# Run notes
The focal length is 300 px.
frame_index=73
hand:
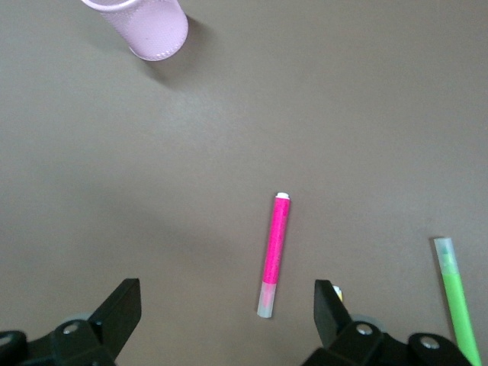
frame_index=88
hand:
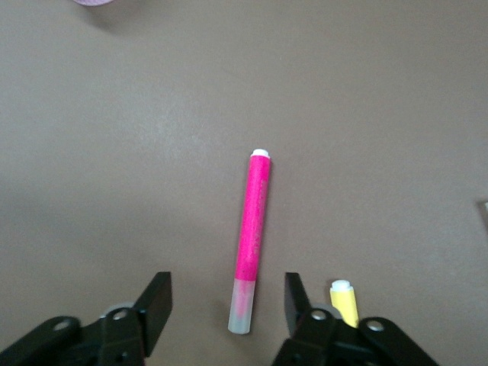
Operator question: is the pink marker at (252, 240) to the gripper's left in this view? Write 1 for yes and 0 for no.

0

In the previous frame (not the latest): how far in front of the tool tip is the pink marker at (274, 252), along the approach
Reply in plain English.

14.9 cm from the fingertips.

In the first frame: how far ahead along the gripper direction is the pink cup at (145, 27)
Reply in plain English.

Approximately 15.9 cm.

